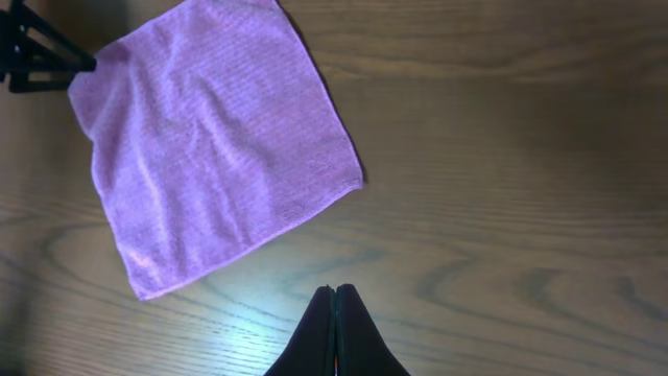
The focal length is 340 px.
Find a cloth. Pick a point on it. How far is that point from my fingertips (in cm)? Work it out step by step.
Where the fingertips would meet: pixel (330, 311), depth: about 9.5 cm
Cloth: pixel (225, 160), depth: about 37.3 cm
Ahead = object depth - fingertip depth = 37.3 - 9.5 = 27.8 cm
Right of the fingertips: about -11.5 cm
Down from the fingertips: about -6.4 cm
Distance = sqrt(ahead^2 + right^2 + down^2) = sqrt(27.8^2 + (-11.5)^2 + (-6.4)^2) = 30.8 cm
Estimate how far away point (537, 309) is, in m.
0.31
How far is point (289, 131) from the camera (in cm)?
36.4
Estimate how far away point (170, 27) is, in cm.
40.5
